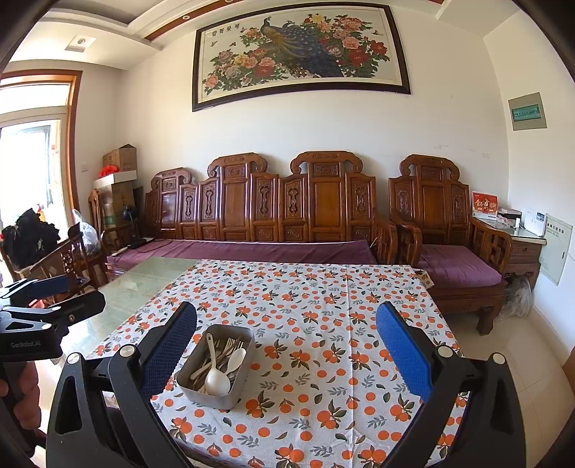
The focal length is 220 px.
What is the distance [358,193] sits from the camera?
148.4 centimetres

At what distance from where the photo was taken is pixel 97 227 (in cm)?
153.2

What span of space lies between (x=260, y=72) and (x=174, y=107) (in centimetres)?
90.6

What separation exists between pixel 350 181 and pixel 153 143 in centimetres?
192.1

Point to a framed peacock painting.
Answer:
(298, 50)

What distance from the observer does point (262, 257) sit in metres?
1.34

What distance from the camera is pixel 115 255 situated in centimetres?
144.3

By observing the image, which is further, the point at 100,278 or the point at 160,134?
the point at 160,134

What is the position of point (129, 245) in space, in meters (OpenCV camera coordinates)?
(-1.437, 0.021, 1.667)

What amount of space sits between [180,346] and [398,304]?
684mm

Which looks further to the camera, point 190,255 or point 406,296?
point 190,255

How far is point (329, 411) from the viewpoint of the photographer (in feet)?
1.05

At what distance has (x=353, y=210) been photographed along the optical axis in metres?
1.50

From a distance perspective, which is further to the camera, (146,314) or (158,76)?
(158,76)

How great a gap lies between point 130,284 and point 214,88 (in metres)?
1.68

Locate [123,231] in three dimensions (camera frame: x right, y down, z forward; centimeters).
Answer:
(-151.8, -10.6, 166.1)

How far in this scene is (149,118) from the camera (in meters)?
1.72

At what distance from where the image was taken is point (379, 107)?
1.32 metres
